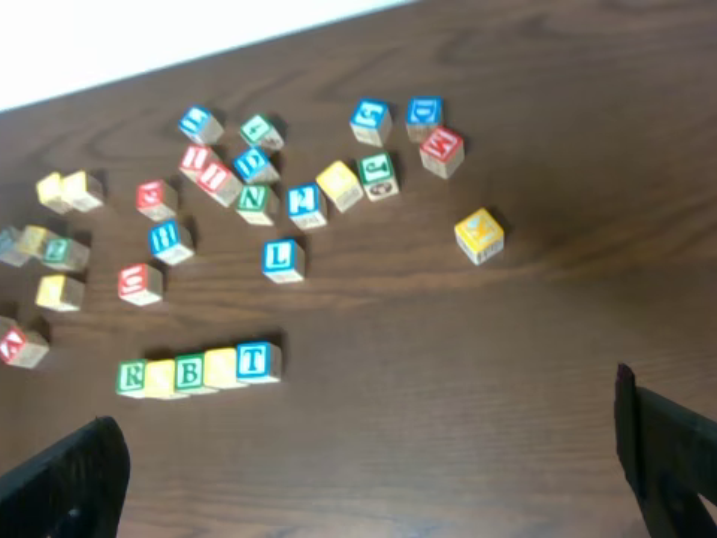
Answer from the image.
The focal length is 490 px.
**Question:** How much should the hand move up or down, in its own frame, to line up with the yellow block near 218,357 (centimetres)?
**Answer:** down by 18

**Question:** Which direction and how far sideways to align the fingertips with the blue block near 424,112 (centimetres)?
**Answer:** right by 6

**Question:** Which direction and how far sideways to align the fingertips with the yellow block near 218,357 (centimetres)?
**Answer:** left by 12

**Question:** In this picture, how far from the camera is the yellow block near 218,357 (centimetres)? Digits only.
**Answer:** 42

